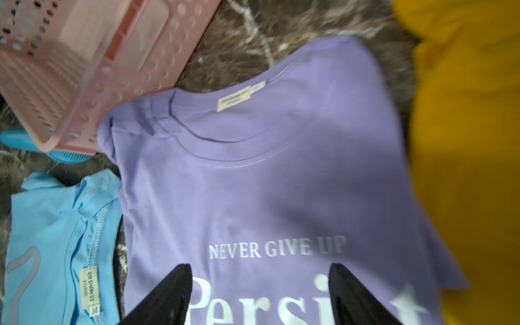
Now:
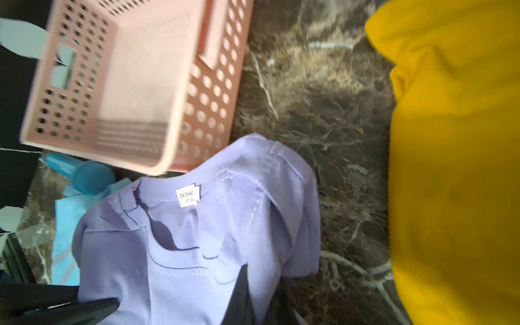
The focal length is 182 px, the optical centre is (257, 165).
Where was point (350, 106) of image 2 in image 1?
hidden
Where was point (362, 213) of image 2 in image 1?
hidden
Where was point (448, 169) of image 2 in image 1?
[472, 160]
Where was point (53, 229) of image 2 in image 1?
[3, 233]
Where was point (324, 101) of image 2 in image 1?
hidden
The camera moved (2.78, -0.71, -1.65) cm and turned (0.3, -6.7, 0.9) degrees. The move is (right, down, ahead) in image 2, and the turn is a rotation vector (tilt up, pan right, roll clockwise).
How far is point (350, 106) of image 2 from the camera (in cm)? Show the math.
Match in image 1: hidden, so can't triangulate
Estimated depth ≈ 16.2 cm
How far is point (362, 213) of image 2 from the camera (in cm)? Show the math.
Match in image 1: hidden, so can't triangulate
Estimated depth ≈ 14.7 cm
